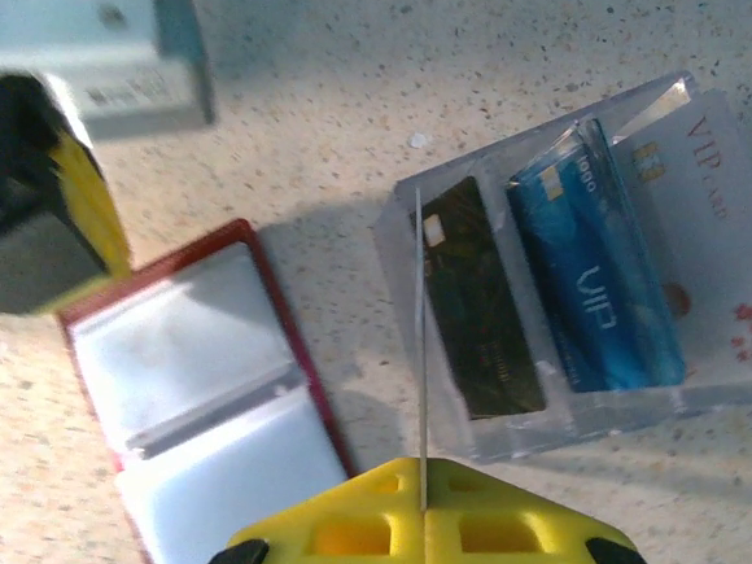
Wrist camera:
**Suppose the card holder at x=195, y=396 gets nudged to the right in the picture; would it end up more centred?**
yes

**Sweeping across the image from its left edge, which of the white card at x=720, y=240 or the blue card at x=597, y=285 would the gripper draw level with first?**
the blue card

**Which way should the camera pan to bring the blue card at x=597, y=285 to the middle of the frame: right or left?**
right

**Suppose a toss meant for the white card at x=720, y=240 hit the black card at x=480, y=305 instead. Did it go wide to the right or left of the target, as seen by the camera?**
left

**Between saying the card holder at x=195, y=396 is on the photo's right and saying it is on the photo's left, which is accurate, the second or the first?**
the second

